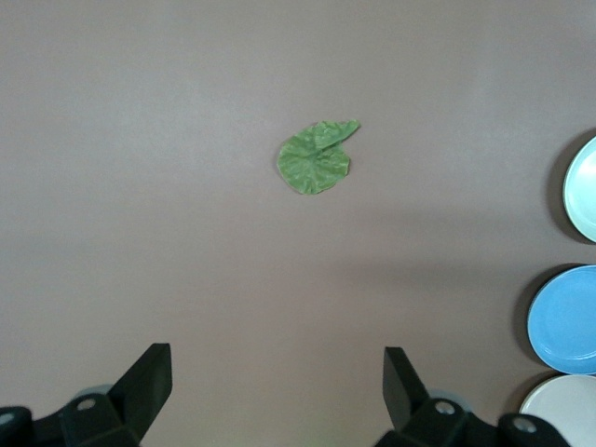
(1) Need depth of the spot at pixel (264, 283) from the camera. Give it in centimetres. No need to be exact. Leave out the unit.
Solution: 64
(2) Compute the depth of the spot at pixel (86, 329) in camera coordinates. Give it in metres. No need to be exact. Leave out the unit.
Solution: 0.66
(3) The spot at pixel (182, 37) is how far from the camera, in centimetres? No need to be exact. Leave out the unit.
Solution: 58
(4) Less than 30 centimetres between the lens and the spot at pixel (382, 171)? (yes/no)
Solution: no
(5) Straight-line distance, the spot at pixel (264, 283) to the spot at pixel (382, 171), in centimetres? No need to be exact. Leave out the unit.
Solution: 28
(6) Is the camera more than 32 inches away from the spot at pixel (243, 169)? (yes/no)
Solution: no
